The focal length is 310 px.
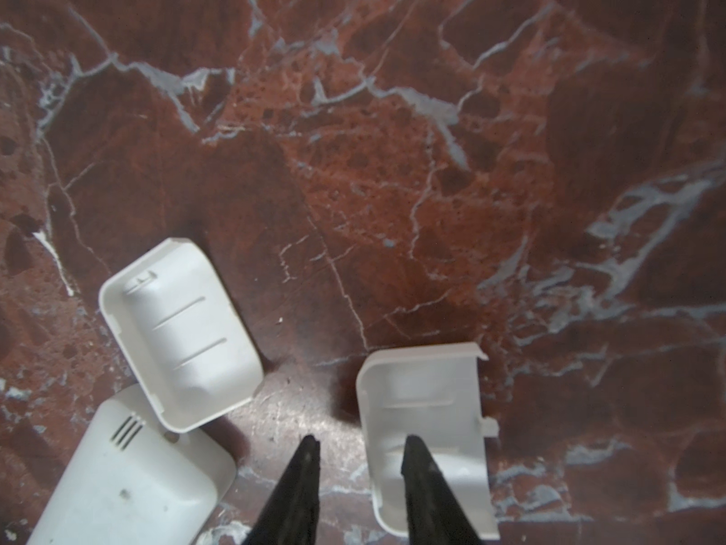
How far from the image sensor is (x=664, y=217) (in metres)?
0.085

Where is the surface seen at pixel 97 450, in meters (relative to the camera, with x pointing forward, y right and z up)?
(0.106, -0.094, -0.059)

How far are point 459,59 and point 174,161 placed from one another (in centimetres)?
9.6

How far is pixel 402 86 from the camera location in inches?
3.58

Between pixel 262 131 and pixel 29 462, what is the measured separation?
17.4 centimetres

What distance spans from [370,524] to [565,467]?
0.226 feet

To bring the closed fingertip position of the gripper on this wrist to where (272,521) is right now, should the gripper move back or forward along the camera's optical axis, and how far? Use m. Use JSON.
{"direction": "back", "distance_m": 0.030}

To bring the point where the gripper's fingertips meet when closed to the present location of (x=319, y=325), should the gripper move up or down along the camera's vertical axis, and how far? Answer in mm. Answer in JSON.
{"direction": "up", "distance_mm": 34}

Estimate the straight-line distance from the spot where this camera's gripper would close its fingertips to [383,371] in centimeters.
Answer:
2.4

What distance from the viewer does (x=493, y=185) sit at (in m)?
0.091

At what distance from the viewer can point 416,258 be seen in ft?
0.317

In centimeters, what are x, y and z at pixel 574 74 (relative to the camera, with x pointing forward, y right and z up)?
(8.4, 5.7, 5.0)

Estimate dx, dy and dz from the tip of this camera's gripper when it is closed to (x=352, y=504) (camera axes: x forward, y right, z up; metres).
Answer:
(0.018, -0.001, -0.028)

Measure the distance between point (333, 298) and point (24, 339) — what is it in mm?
135

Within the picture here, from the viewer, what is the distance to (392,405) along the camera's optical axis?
0.319 ft

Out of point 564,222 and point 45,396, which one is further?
point 45,396

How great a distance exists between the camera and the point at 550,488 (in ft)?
0.326

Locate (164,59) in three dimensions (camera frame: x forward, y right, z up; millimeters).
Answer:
(101, -66, 66)

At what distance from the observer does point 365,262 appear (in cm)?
9.9

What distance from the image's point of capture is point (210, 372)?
108 mm

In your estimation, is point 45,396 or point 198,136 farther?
point 45,396

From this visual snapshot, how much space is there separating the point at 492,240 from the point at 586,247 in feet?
0.085

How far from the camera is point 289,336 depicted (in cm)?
10.7

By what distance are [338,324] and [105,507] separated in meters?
0.106
